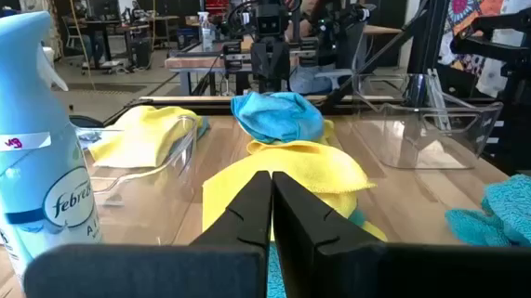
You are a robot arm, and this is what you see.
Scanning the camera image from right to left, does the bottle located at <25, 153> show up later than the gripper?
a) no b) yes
b)
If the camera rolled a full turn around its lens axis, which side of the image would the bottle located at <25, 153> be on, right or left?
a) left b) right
a)
